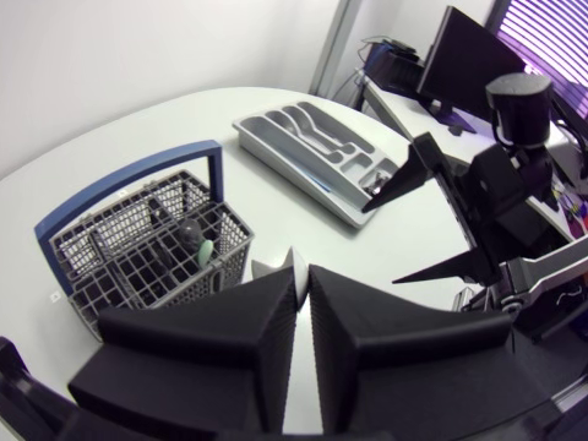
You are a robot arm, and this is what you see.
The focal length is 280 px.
Operator: Is the basket at (x=145, y=245) nearer to the camera than the grey drawer organizer at (x=310, y=135), or the other way round?
(1) the basket
(2) the grey drawer organizer
Robot: 1
Operator: Depth comparison between the spot at pixel (x=286, y=417) and the spot at pixel (x=468, y=70): which is farther?
(1) the spot at pixel (x=468, y=70)
(2) the spot at pixel (x=286, y=417)
Robot: 1
Operator: which of the spot at pixel (x=483, y=294) and the spot at pixel (x=418, y=43) does the camera see from farther away
(1) the spot at pixel (x=483, y=294)
(2) the spot at pixel (x=418, y=43)
Robot: 2
Operator: The spot at pixel (x=366, y=150) or the spot at pixel (x=396, y=235), which one's closer?
(1) the spot at pixel (x=396, y=235)
(2) the spot at pixel (x=366, y=150)
Robot: 1
